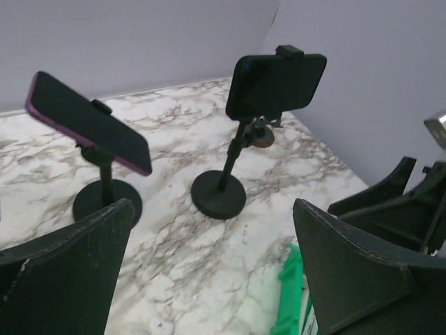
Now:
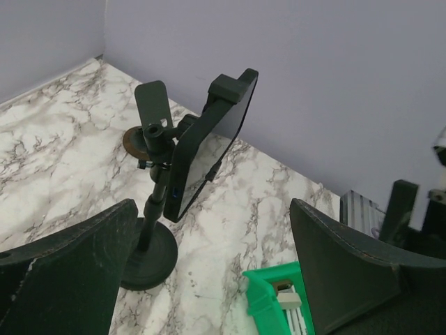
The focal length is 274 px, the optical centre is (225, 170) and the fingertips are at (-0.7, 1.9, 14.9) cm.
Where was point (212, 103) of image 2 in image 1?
[275, 55]
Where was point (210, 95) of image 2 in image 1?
[277, 53]
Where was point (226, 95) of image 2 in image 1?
[285, 53]
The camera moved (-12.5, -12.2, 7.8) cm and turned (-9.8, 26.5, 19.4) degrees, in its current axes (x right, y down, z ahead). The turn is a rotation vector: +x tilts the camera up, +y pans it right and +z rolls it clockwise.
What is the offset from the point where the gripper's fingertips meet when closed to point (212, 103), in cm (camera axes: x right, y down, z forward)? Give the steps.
Match in image 1: (275, 55)
Lens distortion: small
Without the rotation = (275, 55) rotated by (9.8, -26.5, -19.4) degrees = (88, -3)
Shift in x = 88 - 212 = -124 px
Pixels from centre = 88 - 225 = -137 px
Depth = (focal length · move right - pixels from centre · move ahead) / shift = (274 · (-12.5) - (-137) · 7.8) / (-124) = (-3425 - (-1068.6)) / (-124) = -2356.4 / (-124) = 19.0 cm
Right of the camera = (x - centre x) · depth / focal length = (212 - 225) · 19.0 / 274 = -0.9 cm
Down from the camera = (y - centre y) · depth / focal length = (103 - 170) · 19.0 / 274 = -4.6 cm
Offset = (right, down, depth) - fingertips = (-0.9, -4.6, 19.0) - (-0.7, 1.9, 14.9) = (-0.2, -6.5, 4.1) cm
Between the fingers? no
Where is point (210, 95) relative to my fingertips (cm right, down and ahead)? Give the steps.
Match in image 1: (277, 53)
Lens distortion: small
Without the rotation = (277, 53) rotated by (9.8, -26.5, -19.4) degrees = (90, -6)
Shift in x = 90 - 210 = -120 px
Pixels from centre = 90 - 225 = -135 px
Depth = (focal length · move right - pixels from centre · move ahead) / shift = (274 · (-12.5) - (-135) · 7.8) / (-120) = (-3425 - (-1053)) / (-120) = -2372 / (-120) = 19.8 cm
Right of the camera = (x - centre x) · depth / focal length = (210 - 225) · 19.8 / 274 = -1.1 cm
Down from the camera = (y - centre y) · depth / focal length = (95 - 170) · 19.8 / 274 = -5.4 cm
Offset = (right, down, depth) - fingertips = (-1.1, -5.4, 19.8) - (-0.7, 1.9, 14.9) = (-0.4, -7.3, 4.9) cm
Between the fingers? no
